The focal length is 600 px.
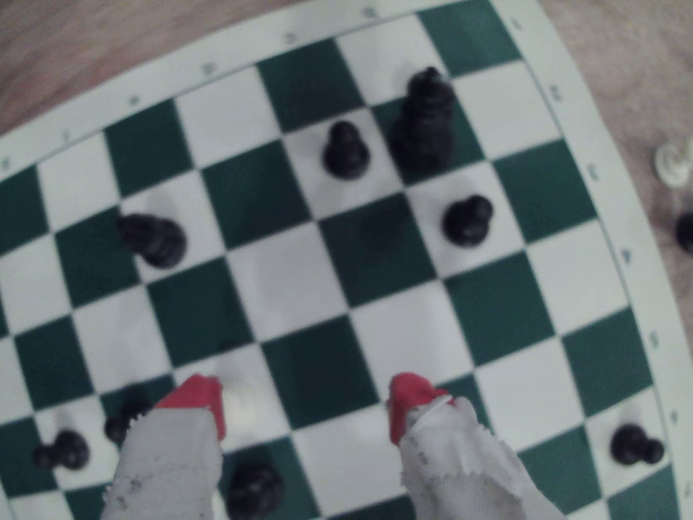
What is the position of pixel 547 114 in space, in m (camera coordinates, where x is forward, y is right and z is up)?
(0.234, 0.086, 0.062)

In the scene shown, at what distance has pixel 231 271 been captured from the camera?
0.229 m

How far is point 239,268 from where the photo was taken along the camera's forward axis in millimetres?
229

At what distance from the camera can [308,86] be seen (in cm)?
23.9

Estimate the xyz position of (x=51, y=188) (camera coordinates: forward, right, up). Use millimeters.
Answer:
(238, -133, 33)

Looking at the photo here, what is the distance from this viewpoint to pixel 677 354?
0.710 feet

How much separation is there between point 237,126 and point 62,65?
0.104 m

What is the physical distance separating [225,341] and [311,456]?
5.5 cm

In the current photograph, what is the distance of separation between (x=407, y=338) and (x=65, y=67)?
20.5 centimetres

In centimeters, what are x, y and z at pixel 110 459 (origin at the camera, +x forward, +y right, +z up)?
(21.9, -9.8, -8.3)

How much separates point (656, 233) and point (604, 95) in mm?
66

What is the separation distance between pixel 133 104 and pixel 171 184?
0.146ft

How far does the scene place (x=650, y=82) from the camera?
0.772 feet

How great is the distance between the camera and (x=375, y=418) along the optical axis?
0.715ft

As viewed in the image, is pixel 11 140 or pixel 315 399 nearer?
pixel 315 399

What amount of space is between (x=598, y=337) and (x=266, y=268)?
0.136 metres

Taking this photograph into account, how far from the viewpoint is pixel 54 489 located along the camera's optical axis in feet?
0.711

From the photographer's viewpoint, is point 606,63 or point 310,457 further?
point 606,63

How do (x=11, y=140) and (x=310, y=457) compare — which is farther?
(x=11, y=140)

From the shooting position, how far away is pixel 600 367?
217mm

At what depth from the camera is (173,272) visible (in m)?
0.230
